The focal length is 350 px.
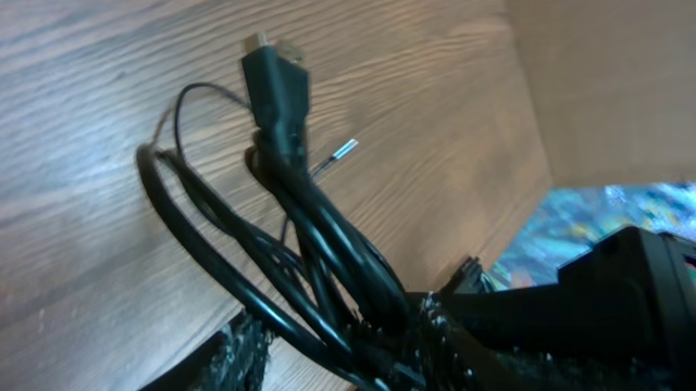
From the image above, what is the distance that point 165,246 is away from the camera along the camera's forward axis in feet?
1.055

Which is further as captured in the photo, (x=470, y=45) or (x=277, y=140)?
(x=470, y=45)

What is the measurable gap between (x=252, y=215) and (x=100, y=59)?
0.630 feet

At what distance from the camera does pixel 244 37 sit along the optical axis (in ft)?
1.243

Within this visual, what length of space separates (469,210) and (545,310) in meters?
0.553

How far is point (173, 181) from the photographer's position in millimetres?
328

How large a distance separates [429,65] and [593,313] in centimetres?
54.4

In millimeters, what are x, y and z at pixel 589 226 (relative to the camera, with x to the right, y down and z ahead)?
(596, 75, 868)

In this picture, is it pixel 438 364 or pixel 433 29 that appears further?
pixel 433 29

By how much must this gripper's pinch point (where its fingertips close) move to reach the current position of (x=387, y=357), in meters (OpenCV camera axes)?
(0.012, 0.015, 0.010)

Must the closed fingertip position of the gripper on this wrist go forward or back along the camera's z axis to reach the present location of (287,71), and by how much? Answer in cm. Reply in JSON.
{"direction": "forward", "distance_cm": 4.8}

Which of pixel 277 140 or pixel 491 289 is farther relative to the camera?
pixel 491 289

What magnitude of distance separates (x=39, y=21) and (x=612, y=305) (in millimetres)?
398

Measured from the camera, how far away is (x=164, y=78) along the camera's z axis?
32.8 cm

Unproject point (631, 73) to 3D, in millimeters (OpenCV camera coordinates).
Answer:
(539, -235, 668)

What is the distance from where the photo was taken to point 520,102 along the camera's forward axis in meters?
0.775

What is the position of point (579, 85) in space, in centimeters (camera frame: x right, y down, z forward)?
(48.3, -23.4, 73.7)

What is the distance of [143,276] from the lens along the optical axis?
0.309 m

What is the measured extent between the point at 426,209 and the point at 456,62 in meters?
0.276

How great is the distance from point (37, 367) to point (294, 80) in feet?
0.983

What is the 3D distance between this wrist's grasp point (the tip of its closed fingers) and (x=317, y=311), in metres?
0.014

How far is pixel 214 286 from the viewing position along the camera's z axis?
347 mm

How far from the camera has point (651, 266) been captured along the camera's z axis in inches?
4.14

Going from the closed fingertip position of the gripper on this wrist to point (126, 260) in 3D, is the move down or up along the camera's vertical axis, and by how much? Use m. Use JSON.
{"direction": "down", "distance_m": 0.022}

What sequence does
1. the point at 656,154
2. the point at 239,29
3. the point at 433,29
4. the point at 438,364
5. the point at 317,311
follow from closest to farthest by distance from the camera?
the point at 438,364 < the point at 317,311 < the point at 239,29 < the point at 433,29 < the point at 656,154

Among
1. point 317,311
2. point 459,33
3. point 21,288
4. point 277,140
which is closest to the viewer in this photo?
point 317,311

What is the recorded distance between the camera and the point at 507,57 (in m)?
0.749
